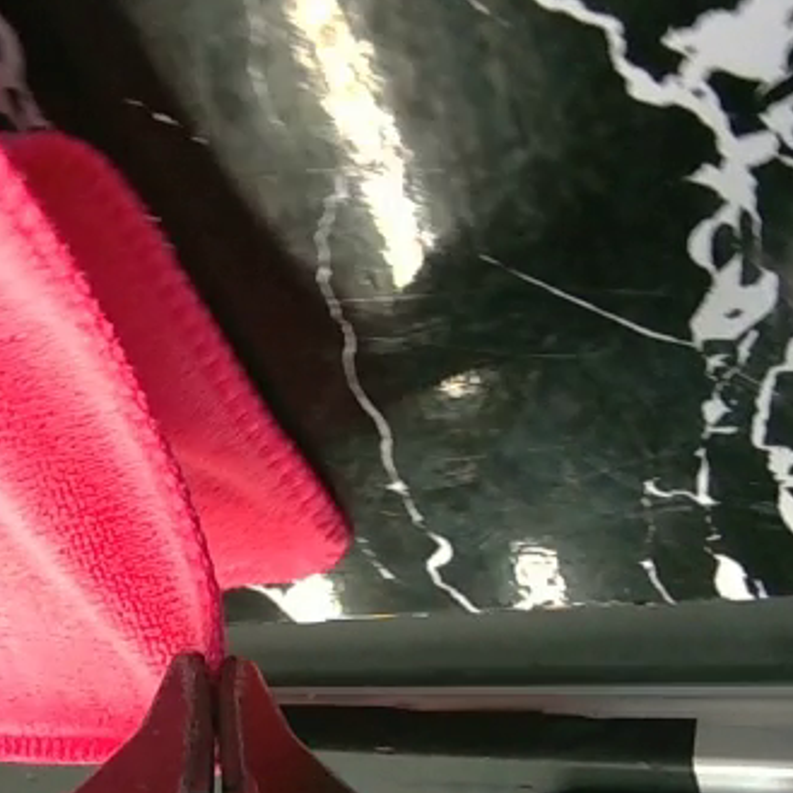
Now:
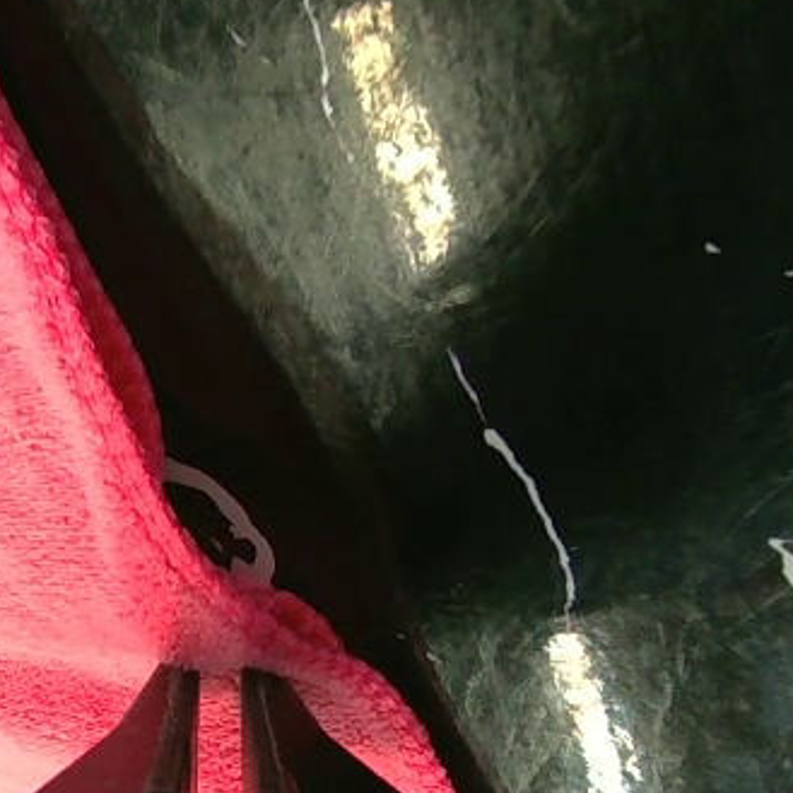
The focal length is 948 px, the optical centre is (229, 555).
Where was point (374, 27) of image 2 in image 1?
out of view
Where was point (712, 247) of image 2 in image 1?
moved
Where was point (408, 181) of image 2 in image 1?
out of view
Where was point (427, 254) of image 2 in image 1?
out of view
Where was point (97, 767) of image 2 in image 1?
on the gripper
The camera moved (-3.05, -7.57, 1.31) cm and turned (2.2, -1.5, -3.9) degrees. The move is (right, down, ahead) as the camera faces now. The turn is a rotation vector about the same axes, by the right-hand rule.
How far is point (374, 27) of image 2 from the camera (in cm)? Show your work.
In image 1: out of view, so can't triangulate
Depth by eye: about 8.7 cm
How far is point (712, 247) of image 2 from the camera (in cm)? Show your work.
In image 1: it moved, so can't triangulate
Depth by eye: about 8.4 cm
